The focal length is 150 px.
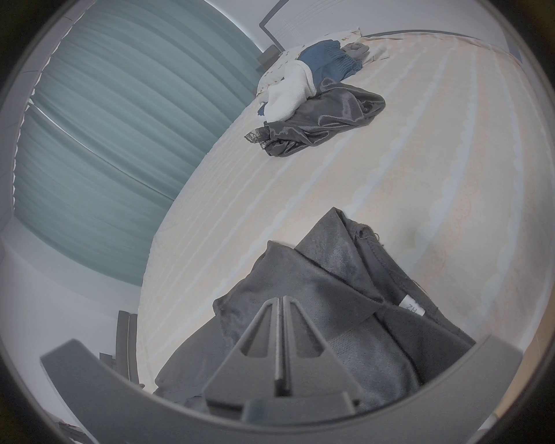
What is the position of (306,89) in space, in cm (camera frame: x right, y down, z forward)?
(6.0, -27.0, 24.1)

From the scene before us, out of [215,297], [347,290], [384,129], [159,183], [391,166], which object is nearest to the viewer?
[347,290]

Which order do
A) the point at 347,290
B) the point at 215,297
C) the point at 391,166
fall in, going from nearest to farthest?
1. the point at 347,290
2. the point at 391,166
3. the point at 215,297

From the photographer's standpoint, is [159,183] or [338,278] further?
[159,183]

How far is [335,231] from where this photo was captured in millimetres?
140

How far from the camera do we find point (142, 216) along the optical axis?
1295 millimetres

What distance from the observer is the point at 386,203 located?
0.130 meters

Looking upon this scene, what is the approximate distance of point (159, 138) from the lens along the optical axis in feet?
3.354

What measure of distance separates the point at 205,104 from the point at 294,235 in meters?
1.527

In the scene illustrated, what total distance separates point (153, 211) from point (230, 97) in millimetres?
1390

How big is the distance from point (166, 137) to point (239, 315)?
1.571 m

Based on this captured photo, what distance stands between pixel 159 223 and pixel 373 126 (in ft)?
6.361

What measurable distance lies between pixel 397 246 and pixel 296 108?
0.966ft

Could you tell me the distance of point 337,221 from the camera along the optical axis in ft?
0.469

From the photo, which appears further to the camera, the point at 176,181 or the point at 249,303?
the point at 176,181

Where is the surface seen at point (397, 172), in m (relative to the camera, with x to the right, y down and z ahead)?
(0.132, -0.055, 0.132)

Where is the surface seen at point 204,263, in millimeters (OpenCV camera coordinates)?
(-159, 91, 303)

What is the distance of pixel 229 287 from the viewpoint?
0.721 feet

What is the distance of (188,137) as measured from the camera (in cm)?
114.0

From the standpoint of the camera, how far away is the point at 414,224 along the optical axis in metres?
0.105

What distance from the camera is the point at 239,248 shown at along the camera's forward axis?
247 millimetres

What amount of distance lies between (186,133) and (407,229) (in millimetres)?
1601
